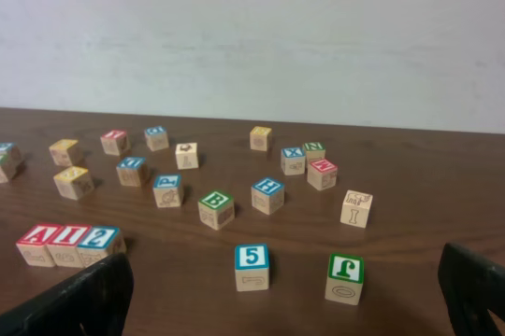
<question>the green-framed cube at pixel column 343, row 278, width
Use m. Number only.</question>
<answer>0.029</answer>
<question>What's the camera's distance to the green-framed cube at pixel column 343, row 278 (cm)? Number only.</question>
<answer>25.7</answer>
